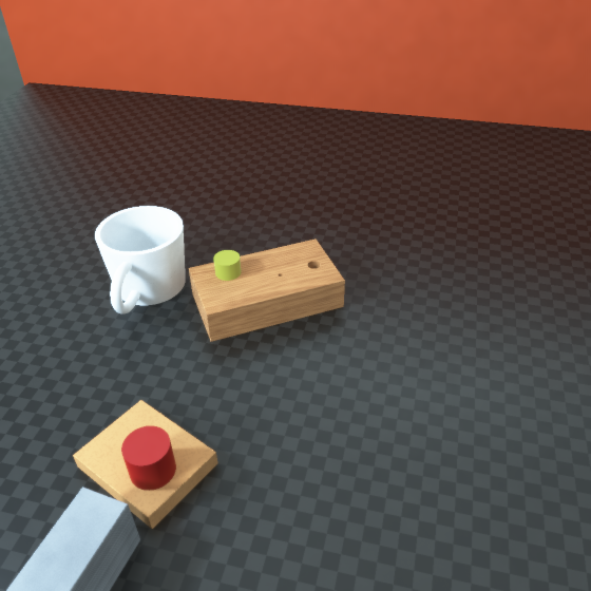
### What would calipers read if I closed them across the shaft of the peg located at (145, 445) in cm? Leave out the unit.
3

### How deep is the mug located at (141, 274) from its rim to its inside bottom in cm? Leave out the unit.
7

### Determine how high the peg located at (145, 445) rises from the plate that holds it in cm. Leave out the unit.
3

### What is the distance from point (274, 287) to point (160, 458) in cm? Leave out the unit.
22

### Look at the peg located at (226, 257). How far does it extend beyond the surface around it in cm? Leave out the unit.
2

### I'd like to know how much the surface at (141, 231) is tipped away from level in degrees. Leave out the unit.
85

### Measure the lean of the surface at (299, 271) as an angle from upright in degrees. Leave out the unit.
90

